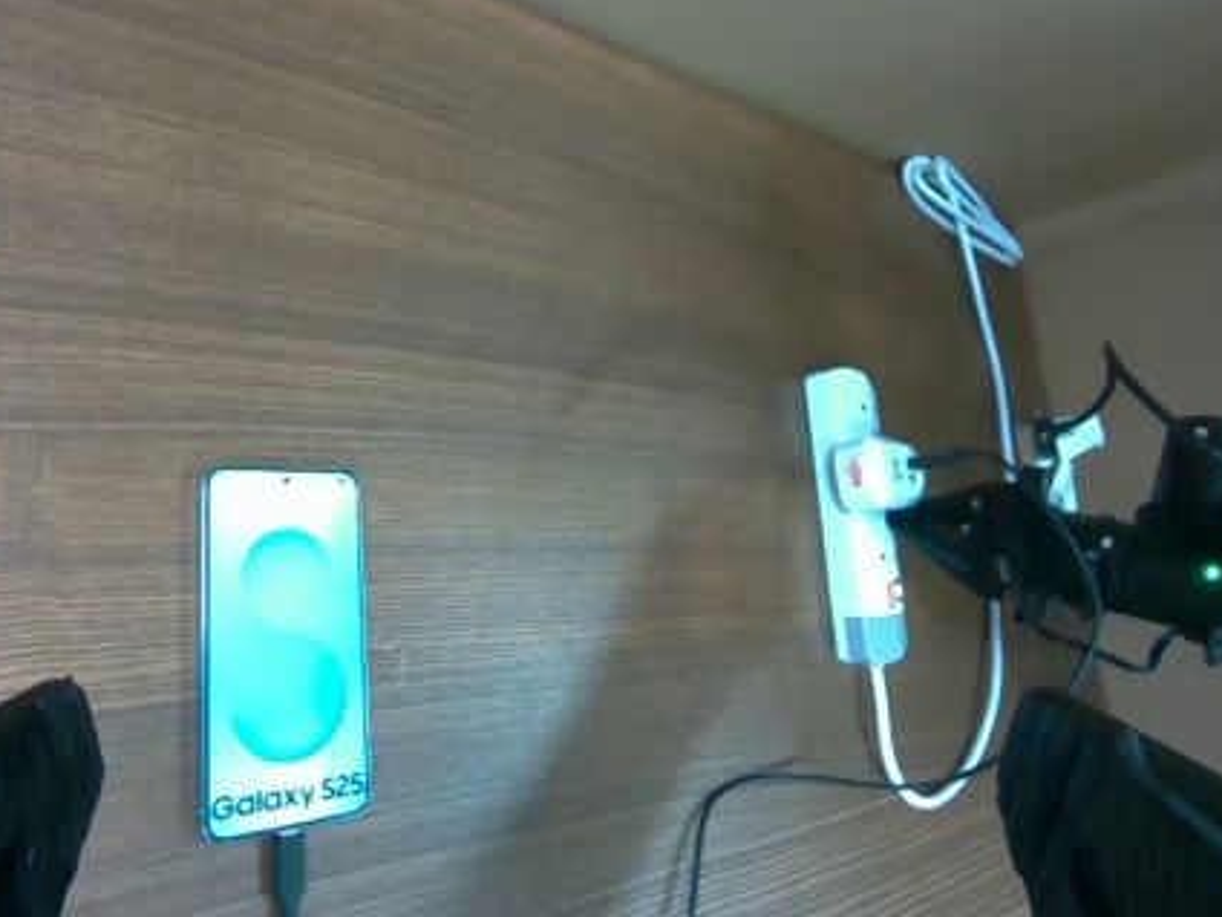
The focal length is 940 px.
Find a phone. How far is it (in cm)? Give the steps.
Position in the image: (283, 670)
Endpoints: (285, 471), (285, 826)
Size in pixels = 826 − 471 = 355 px
Real size ≈ 14.2 cm
Depth = focal length × real size / size in pixels = 940 × 14.2 / 355 = 37.6 cm
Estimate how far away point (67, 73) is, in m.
0.385
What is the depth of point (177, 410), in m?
0.384
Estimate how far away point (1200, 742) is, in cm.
81.5
